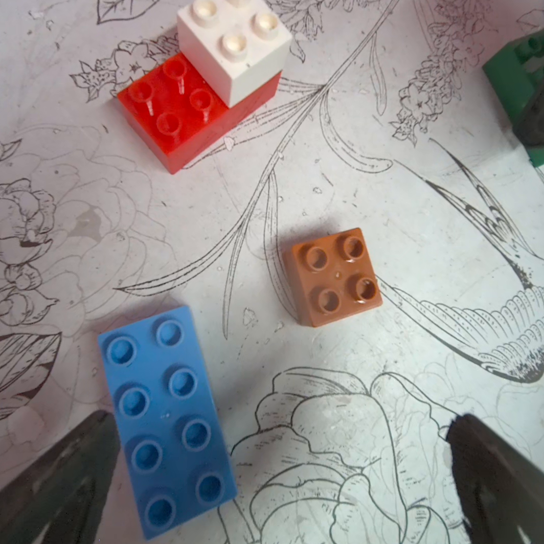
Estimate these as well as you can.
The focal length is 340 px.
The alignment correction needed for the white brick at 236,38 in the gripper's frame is 1 in to the left and 4 in up.
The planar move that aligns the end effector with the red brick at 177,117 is 2 in to the left and 3 in up.
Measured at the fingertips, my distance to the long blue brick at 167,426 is 2 in.
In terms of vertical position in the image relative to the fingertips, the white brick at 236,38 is further up.
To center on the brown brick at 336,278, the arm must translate right.
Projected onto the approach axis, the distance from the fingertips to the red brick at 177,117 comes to 3 in.
